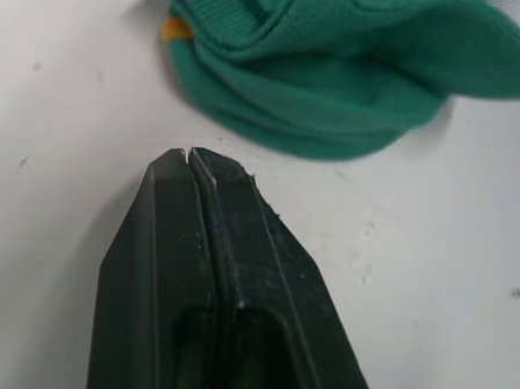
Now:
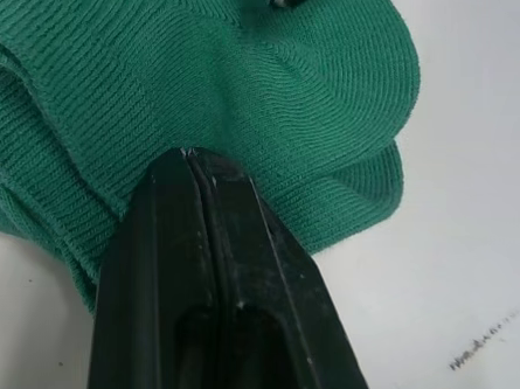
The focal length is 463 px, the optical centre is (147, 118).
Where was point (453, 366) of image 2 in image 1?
out of view
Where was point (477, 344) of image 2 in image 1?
out of view
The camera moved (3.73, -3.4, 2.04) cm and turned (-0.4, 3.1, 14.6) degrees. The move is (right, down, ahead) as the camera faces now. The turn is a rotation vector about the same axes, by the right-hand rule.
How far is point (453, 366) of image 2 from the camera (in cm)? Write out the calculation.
In image 1: out of view, so can't triangulate
Depth by eye ~ 11.2 cm
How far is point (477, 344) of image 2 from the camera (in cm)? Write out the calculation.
In image 1: out of view, so can't triangulate
Depth by eye ~ 11.4 cm
